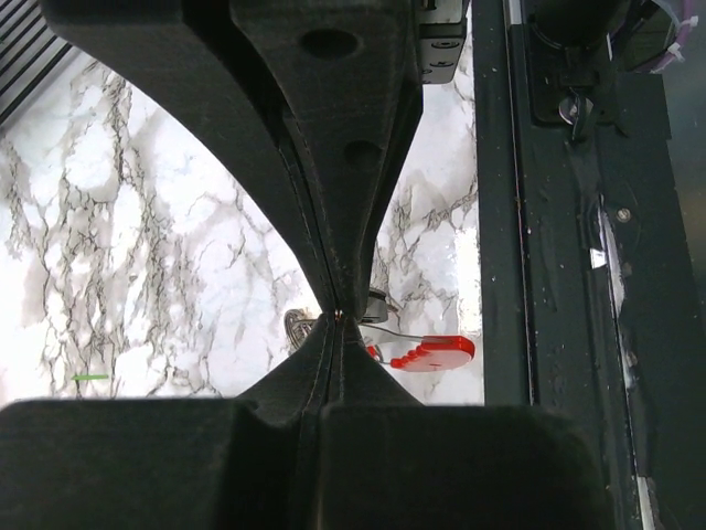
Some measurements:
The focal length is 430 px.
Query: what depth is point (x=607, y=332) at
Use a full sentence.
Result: Point (x=607, y=332) lies at roughly 318 mm from the camera.
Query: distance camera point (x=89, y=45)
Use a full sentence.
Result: Relative to the camera, point (x=89, y=45) sits at a depth of 61 mm.
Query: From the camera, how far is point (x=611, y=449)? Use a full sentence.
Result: The camera sees point (x=611, y=449) at a depth of 295 mm.
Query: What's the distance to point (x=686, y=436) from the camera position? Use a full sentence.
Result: The camera depth at point (x=686, y=436) is 294 mm.
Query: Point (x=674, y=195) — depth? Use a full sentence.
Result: The photo places point (x=674, y=195) at a depth of 344 mm.
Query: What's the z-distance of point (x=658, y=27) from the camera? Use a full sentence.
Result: In camera coordinates, point (x=658, y=27) has a depth of 394 mm.
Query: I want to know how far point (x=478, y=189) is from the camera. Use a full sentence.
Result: The depth of point (x=478, y=189) is 362 mm.
